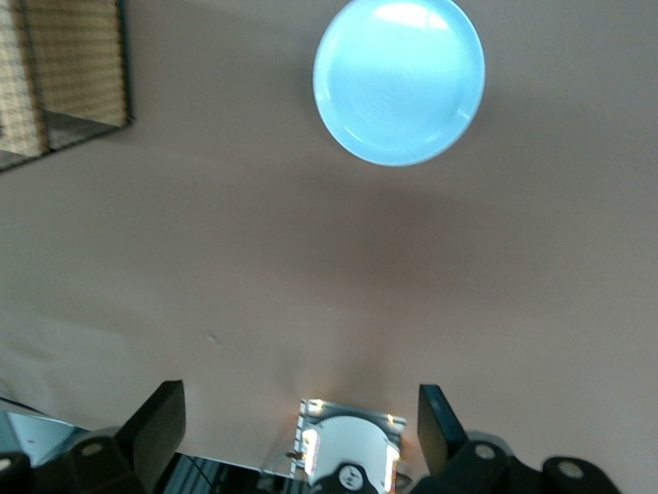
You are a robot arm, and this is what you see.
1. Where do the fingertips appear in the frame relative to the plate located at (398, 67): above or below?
below
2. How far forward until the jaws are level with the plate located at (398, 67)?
~30.9 centimeters
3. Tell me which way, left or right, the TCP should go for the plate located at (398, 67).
right
